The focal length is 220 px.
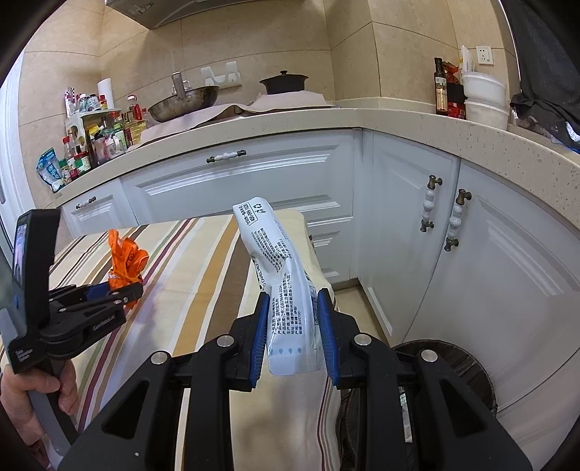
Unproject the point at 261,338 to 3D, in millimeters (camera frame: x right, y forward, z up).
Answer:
(-13, 88, -41)

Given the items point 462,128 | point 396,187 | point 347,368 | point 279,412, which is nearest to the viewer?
point 347,368

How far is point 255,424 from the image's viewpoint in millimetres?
122

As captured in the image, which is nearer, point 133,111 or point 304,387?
point 304,387

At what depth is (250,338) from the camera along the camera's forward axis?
81mm

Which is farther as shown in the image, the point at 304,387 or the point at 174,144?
the point at 174,144

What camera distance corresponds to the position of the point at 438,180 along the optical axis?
0.332 meters

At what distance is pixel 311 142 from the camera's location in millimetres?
614

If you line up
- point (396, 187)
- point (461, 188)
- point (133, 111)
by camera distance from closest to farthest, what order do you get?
point (461, 188), point (396, 187), point (133, 111)

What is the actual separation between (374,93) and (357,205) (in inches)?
16.98

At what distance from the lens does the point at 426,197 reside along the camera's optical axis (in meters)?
0.357

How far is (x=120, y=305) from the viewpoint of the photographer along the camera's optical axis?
13.6 cm

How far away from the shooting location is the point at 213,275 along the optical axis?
273 millimetres

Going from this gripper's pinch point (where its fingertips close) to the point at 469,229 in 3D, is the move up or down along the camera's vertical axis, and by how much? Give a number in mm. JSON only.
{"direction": "up", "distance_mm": 61}

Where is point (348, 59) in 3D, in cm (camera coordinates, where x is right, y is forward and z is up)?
(24.6, 71.0, 81.5)

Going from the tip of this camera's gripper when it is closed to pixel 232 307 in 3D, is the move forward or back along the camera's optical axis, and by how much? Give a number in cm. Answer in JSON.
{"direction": "forward", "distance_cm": 9.6}

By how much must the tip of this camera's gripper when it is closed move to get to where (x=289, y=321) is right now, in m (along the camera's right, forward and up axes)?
(-0.003, -0.026, -0.001)

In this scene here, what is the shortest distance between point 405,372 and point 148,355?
22.9cm

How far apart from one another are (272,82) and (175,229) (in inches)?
27.44

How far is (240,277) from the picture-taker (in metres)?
0.266

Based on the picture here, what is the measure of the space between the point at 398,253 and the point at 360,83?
2.292 ft

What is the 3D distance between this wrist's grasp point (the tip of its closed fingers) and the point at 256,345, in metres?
0.052

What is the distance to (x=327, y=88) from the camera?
3.212 ft

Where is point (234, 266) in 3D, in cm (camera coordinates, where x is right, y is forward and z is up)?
(-7.8, 28.6, -3.0)

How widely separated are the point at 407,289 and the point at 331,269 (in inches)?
15.95

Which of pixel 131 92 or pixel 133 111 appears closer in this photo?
pixel 133 111

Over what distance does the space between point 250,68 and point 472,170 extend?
111.4 centimetres
